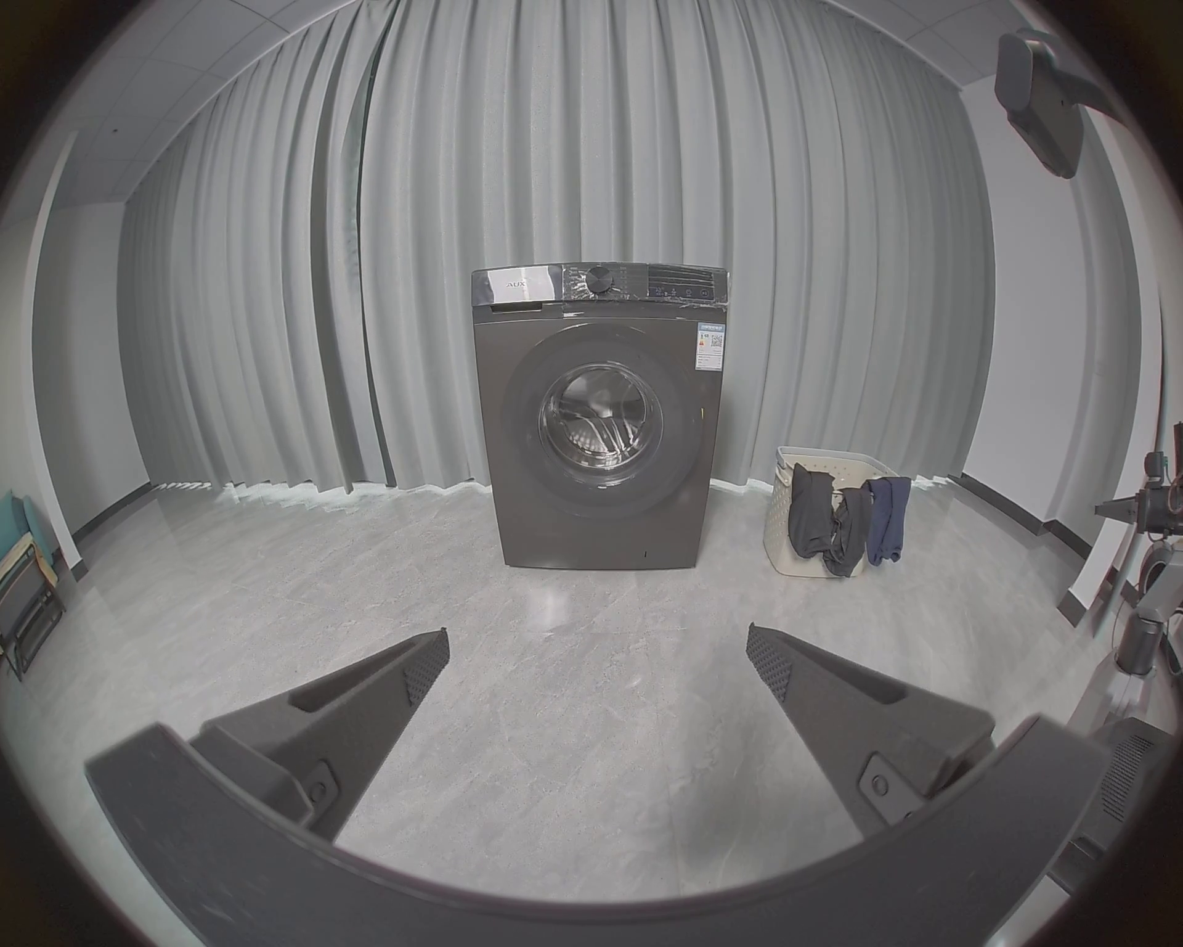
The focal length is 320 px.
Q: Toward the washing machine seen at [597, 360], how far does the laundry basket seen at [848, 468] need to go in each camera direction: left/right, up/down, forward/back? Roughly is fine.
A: 88 centimeters left, 23 centimeters up and 25 centimeters back
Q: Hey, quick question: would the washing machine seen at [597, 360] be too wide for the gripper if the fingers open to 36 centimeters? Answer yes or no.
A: Yes
